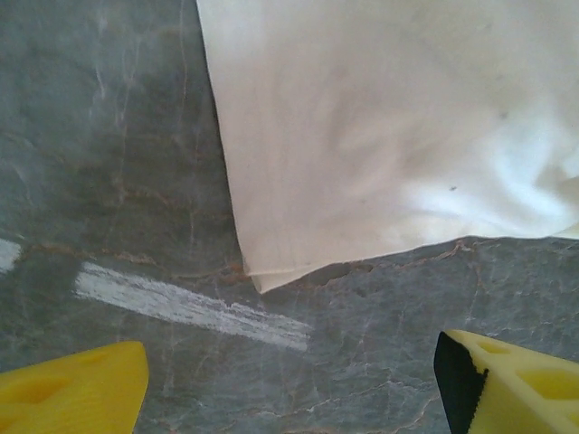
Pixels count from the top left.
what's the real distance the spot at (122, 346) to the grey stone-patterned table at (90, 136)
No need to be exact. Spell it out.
eight centimetres
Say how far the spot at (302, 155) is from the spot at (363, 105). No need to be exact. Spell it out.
three centimetres
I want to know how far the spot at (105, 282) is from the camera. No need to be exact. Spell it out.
fourteen centimetres
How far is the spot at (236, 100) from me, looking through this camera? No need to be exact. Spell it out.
fourteen centimetres
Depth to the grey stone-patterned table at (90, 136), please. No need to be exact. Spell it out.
twelve centimetres
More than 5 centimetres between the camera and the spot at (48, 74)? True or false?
true
